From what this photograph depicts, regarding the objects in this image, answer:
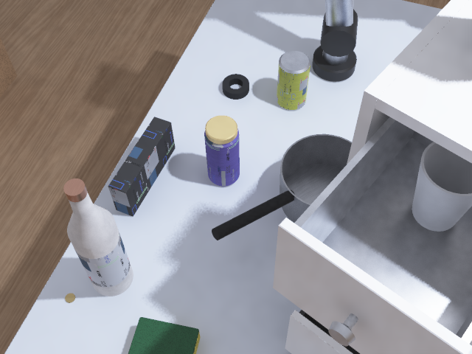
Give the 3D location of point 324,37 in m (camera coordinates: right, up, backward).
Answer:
(0.189, 0.295, -1.280)

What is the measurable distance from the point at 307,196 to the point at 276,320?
264 mm

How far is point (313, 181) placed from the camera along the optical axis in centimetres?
121.7

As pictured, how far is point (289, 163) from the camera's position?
1.191m

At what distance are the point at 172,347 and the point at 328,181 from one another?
1.499 ft

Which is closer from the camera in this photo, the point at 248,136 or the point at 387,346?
the point at 387,346

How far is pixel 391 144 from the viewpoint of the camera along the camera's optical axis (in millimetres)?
752

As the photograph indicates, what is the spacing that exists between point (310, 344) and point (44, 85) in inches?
69.64

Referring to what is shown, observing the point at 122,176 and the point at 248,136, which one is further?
the point at 248,136

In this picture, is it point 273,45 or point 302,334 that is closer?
point 302,334

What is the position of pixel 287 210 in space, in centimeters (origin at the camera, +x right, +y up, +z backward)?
(10.0, -6.4, -115.4)

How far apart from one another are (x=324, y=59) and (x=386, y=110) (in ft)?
2.418

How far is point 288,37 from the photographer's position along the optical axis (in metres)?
1.458

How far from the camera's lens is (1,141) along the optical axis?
2.182m

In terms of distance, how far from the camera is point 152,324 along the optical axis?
1.019 metres

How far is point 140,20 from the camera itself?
99.94 inches

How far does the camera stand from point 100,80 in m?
2.346
